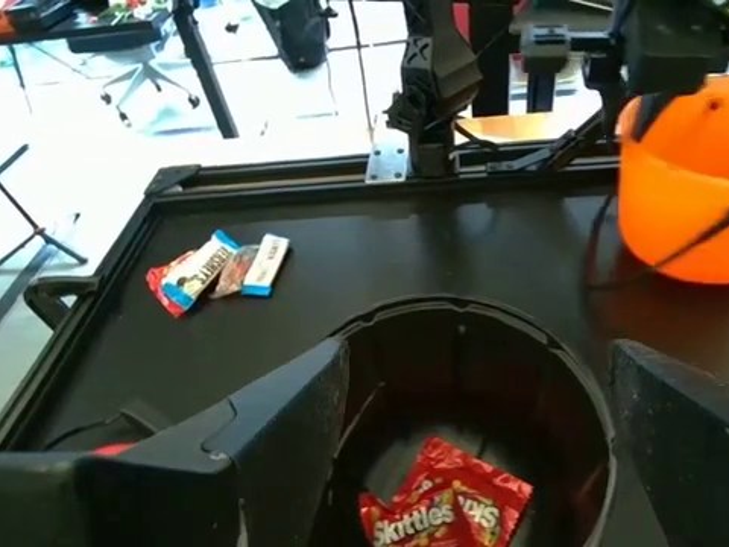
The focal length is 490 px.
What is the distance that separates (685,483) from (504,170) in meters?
0.539

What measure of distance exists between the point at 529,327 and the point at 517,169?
337mm

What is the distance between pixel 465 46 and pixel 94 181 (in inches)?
95.32

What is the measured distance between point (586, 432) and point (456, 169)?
403mm

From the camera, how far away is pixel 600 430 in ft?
0.758

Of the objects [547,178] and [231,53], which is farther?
[231,53]

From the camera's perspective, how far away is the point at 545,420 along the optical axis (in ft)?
0.998

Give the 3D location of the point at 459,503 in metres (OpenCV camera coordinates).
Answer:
(0.062, 0.150, 0.314)

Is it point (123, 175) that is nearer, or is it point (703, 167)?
point (703, 167)

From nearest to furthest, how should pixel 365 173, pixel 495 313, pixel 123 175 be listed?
pixel 495 313
pixel 365 173
pixel 123 175

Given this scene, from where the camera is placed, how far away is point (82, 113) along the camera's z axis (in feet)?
10.013

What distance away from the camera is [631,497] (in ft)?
1.054

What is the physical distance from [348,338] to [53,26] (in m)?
1.863

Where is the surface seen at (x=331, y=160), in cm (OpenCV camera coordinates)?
(-4.1, -14.9, 65.8)

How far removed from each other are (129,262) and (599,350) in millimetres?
514

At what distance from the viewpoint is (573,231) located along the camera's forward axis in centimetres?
51.1

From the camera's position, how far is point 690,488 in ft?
0.231

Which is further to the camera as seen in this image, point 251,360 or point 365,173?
point 365,173

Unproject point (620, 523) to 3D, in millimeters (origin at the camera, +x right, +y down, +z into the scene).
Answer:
(172, 169, 312)

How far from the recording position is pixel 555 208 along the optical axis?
0.542 m

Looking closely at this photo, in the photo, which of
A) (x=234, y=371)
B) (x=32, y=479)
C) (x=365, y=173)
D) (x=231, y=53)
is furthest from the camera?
(x=231, y=53)

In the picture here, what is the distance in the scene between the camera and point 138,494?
45 millimetres

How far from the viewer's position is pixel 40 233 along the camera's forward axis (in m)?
2.088
